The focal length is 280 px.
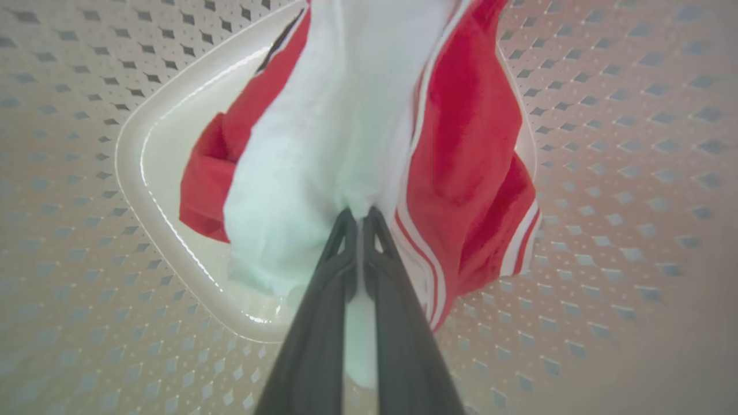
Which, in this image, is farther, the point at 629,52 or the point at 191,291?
the point at 191,291

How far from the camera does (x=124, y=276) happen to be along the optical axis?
152 mm

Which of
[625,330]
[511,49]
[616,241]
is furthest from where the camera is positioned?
[511,49]

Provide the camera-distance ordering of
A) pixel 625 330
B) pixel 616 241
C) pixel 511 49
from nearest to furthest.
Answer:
pixel 625 330, pixel 616 241, pixel 511 49

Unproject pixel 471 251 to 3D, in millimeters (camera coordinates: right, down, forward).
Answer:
(62, 30, 167)

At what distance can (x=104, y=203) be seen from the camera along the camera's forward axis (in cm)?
15.3

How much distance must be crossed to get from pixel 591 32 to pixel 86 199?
0.882 feet

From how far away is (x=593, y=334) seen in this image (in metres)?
0.124

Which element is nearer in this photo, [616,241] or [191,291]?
[616,241]

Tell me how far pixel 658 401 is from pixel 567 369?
3.1 cm

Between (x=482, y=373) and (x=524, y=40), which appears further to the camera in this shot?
(x=524, y=40)

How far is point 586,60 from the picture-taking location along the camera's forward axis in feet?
0.467

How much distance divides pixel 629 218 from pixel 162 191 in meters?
0.277

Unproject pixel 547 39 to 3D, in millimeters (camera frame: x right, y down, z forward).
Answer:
(101, -90, 156)

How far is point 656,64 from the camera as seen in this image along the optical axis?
114mm

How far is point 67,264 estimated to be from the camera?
12.8 cm

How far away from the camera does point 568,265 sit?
0.159 meters

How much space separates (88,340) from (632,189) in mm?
272

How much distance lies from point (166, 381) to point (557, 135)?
264mm

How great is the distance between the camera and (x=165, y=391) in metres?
0.138

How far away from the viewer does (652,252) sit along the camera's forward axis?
0.128 meters

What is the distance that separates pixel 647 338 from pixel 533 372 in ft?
0.156

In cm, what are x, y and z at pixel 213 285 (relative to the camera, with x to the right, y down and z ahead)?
(-11.1, 6.1, 20.3)
